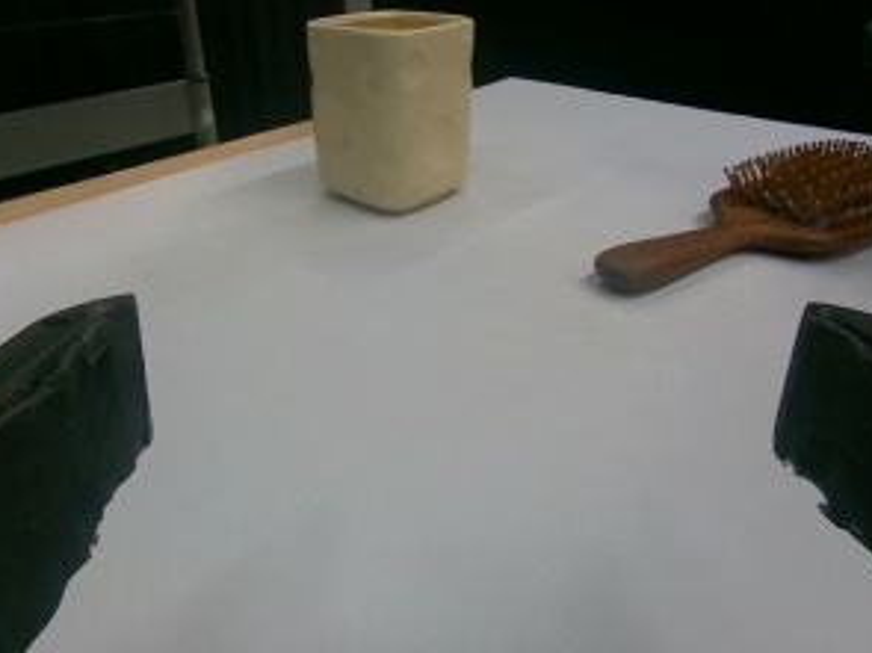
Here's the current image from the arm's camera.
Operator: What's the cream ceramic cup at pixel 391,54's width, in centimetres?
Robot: Maybe 9.6 centimetres.
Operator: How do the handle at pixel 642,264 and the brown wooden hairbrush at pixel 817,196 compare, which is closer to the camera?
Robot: The handle, I think.
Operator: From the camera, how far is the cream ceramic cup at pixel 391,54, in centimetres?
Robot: The depth is 35.2 centimetres.
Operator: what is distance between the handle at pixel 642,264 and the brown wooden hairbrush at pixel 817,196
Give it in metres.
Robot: Best guess: 0.136 metres.
